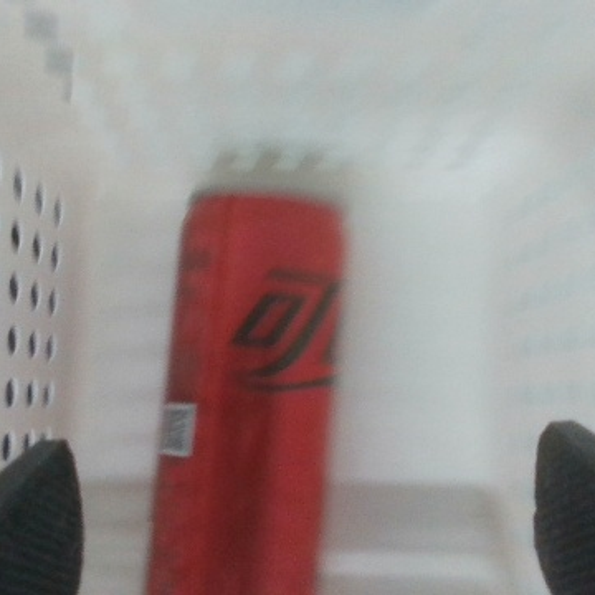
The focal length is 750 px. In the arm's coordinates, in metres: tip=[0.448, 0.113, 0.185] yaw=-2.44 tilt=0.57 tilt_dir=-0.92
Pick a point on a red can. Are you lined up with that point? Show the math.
Red can: at (255, 405)
Spot straight below the gripper: (295, 472)
Gap right in the image ≈ -0.012 m
Gap up in the image ≈ 0.021 m
Image right, in the arm's axes = (cos(yaw), sin(yaw)) = (cos(-2.44), sin(-2.44)) = (-0.764, -0.645)
Image up, in the arm's axes = (-sin(yaw), cos(yaw)) = (0.645, -0.764)
Move = gap right · image right + gap up · image up = -0.012 · (-0.764, -0.645) + 0.021 · (0.645, -0.764) = (0.023, -0.008) m
Target = tip + move = (0.448, 0.113) + (0.023, -0.008) = (0.471, 0.105) m
Length of the move = √(0.023² + (-0.008)²) = 0.024 m
Lined up (within 0.02 m)? 0.024 ≥ 0.02, so no
